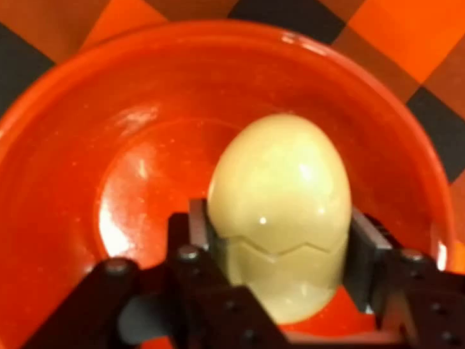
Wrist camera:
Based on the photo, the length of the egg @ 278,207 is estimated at 6.4 cm.
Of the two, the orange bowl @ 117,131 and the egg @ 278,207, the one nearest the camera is the egg.
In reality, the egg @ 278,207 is 4.2 cm wide.
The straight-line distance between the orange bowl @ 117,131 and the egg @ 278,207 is 8.3 cm.
